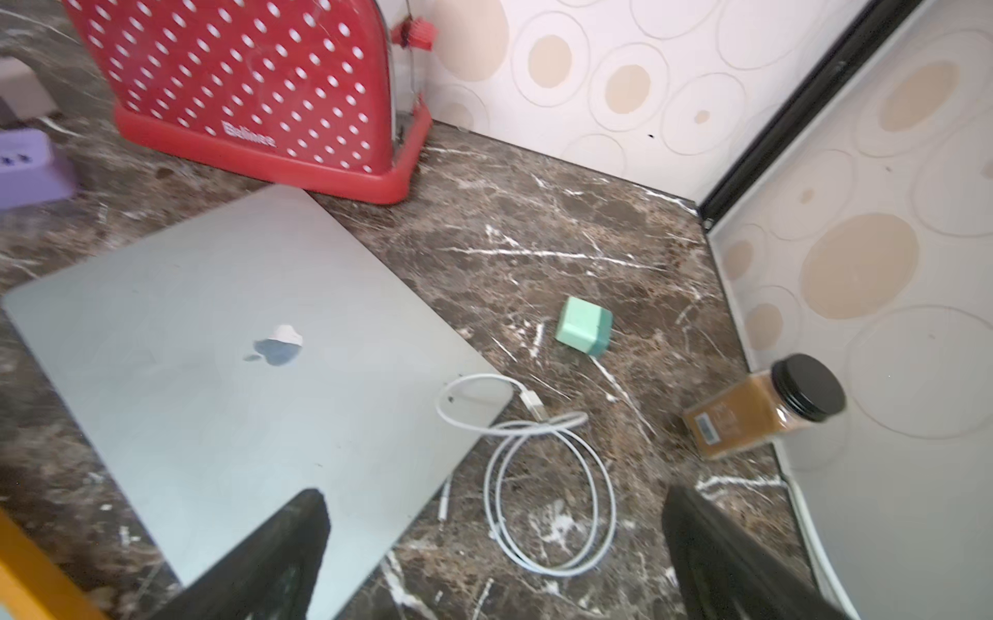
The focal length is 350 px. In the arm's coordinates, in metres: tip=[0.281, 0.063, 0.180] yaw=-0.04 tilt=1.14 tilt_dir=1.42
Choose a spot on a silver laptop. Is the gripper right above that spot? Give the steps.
Silver laptop: pixel (214, 350)
Going straight down, the gripper lands at: (435, 558)
Error right in the image ≈ -0.173 m
Error up in the image ≈ 0.109 m
Image right, in the arm's axes = (cos(yaw), sin(yaw)) = (cos(-0.04), sin(-0.04)) = (0.999, -0.040)
Image up, in the arm's axes = (-sin(yaw), cos(yaw)) = (0.040, 0.999)
Move = error right * image right + error up * image up = -0.173 * (0.999, -0.040) + 0.109 * (0.040, 0.999) = (-0.168, 0.116) m
Target = tip + move = (0.281, 0.063) + (-0.168, 0.116) = (0.113, 0.179) m
Length of the move = sqrt((-0.168)^2 + 0.116^2) = 0.204 m
Lined up (within 0.02 m)? 0.204 >= 0.02, so no
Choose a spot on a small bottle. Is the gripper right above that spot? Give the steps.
Small bottle: pixel (763, 408)
Going straight down, the gripper lands at: (435, 558)
Error right in the image ≈ 0.215 m
Error up in the image ≈ 0.083 m
Image right, in the arm's axes = (cos(yaw), sin(yaw)) = (cos(-0.04), sin(-0.04)) = (0.999, -0.040)
Image up, in the arm's axes = (-sin(yaw), cos(yaw)) = (0.040, 0.999)
Move = error right * image right + error up * image up = 0.215 * (0.999, -0.040) + 0.083 * (0.040, 0.999) = (0.218, 0.074) m
Target = tip + move = (0.281, 0.063) + (0.218, 0.074) = (0.499, 0.137) m
Length of the move = sqrt(0.218^2 + 0.074^2) = 0.230 m
Lined up (within 0.02 m)? 0.230 >= 0.02, so no
